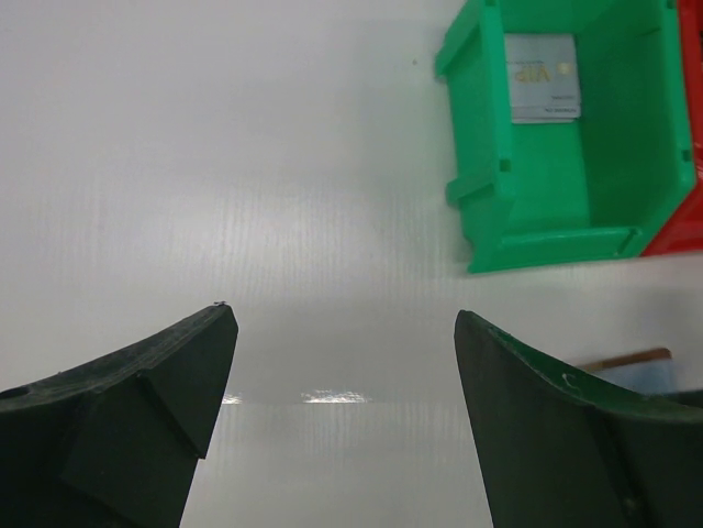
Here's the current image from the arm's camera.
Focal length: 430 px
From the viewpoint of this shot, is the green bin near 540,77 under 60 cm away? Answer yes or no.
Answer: yes
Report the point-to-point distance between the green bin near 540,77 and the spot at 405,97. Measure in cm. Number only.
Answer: 10.1
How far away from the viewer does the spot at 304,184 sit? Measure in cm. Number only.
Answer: 28.9
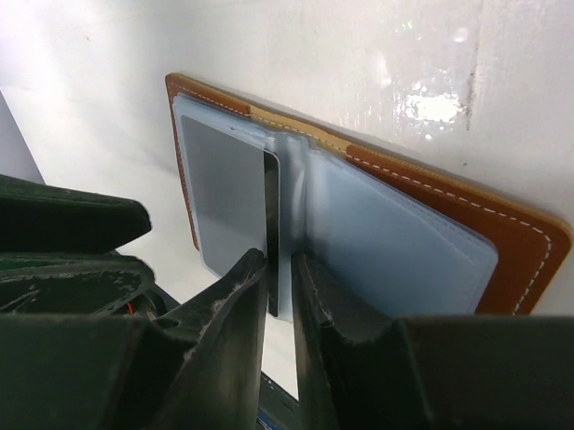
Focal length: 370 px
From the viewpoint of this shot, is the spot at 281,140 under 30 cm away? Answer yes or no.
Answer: yes
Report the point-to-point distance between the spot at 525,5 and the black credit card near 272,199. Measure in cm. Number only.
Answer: 9.1
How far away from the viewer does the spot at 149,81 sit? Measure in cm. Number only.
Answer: 18.2
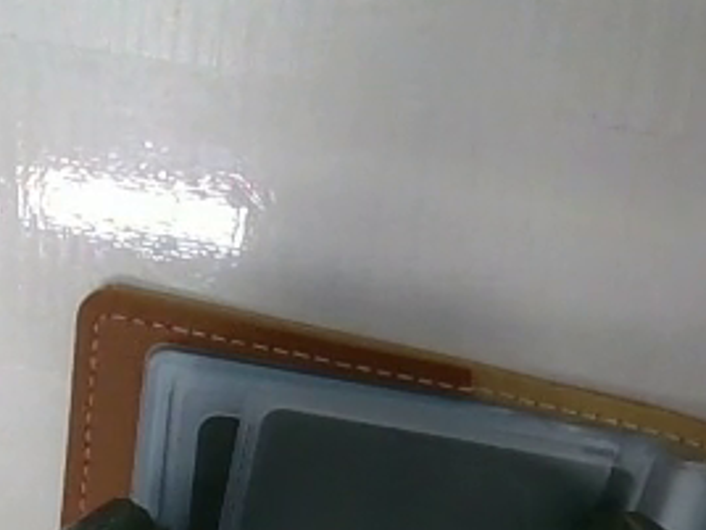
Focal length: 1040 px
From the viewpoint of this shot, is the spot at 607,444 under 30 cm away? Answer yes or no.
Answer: yes
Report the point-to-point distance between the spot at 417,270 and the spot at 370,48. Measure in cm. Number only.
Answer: 3.0
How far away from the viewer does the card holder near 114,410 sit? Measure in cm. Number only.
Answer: 15.5
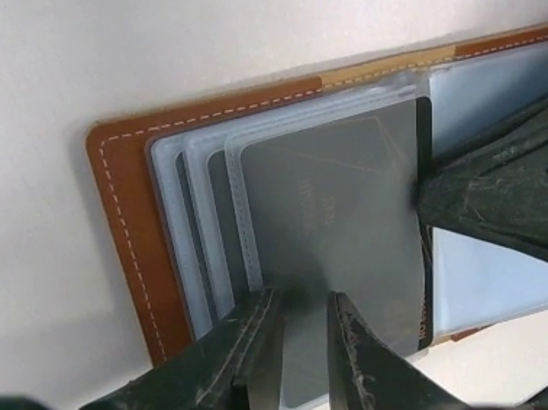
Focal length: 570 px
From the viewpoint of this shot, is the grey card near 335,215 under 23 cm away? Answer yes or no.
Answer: yes
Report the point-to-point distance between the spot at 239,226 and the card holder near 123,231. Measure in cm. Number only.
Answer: 2.7
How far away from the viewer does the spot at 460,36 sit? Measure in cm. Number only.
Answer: 16.1
